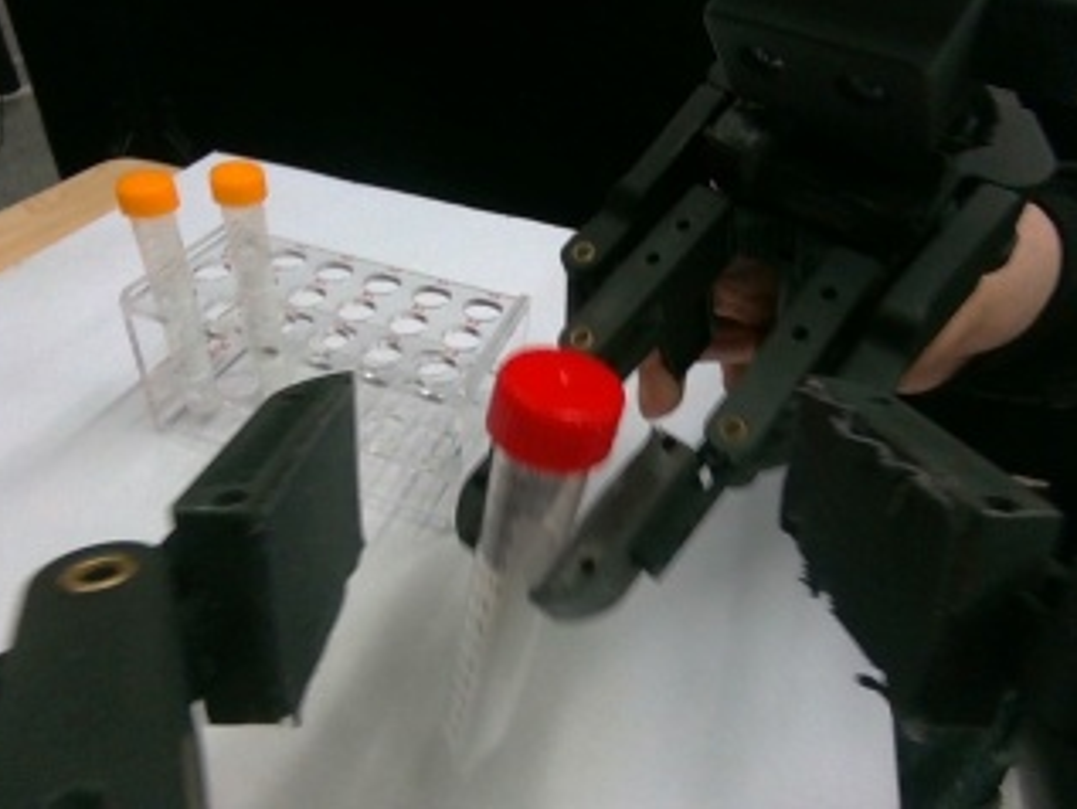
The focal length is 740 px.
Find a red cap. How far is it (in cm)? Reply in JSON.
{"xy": [558, 396], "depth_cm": 11.7}
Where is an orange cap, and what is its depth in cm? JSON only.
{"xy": [239, 175], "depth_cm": 28.8}
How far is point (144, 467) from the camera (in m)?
0.326
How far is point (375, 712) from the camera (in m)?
0.249
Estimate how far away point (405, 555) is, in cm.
30.1
